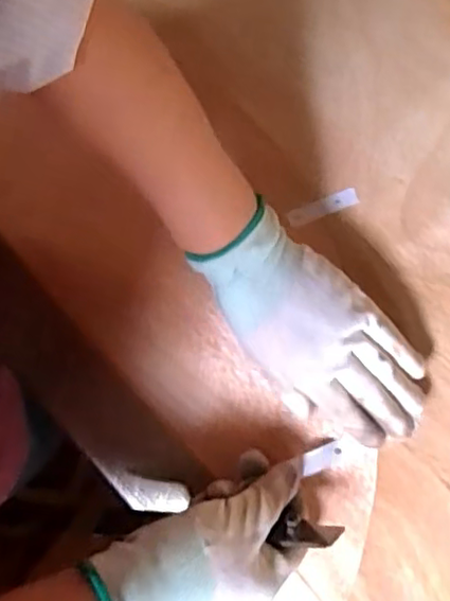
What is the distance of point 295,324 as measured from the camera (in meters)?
0.423

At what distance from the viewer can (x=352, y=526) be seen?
1.566 ft

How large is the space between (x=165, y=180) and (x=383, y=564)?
0.302 m

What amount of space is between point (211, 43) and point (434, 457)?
35.5cm

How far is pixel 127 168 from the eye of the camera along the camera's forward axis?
349mm

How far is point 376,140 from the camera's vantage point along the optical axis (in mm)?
489

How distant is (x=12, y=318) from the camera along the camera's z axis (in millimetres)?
552

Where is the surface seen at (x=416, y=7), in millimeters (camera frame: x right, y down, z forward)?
(163, -246, 493)

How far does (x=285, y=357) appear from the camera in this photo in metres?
0.434

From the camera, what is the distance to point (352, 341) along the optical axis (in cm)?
43.6

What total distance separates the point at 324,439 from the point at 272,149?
216mm

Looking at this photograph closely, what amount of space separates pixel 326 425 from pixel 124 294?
0.179 metres

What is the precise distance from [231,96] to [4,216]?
21.3 cm

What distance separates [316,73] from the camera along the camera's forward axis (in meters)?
0.495

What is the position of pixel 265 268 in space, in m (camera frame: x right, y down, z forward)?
(0.026, -0.024, 0.414)

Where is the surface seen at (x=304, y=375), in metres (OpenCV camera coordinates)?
(0.053, 0.044, 0.438)

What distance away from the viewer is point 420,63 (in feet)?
1.616
